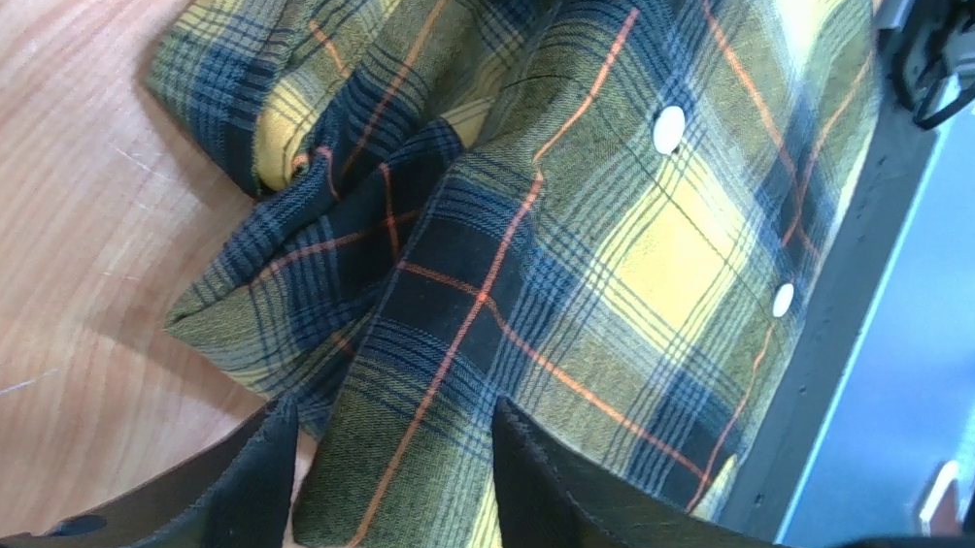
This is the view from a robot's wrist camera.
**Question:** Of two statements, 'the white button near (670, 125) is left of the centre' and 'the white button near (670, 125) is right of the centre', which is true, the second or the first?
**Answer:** the second

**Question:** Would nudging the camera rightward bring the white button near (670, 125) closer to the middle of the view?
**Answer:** yes

